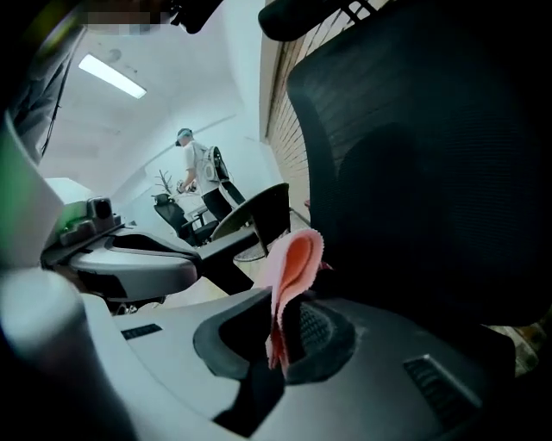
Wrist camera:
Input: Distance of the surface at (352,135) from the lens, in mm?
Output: About 189 mm.
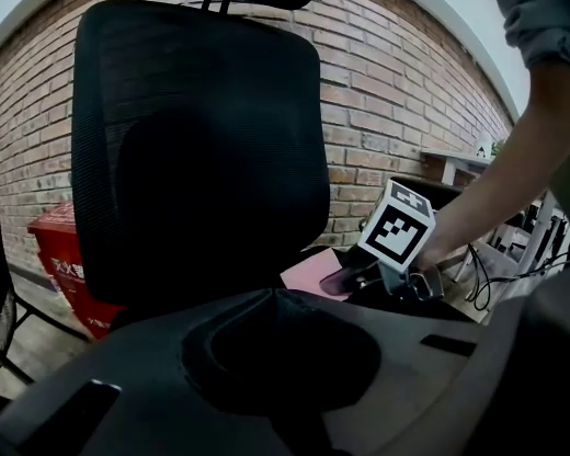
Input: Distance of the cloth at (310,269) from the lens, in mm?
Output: About 291 mm.
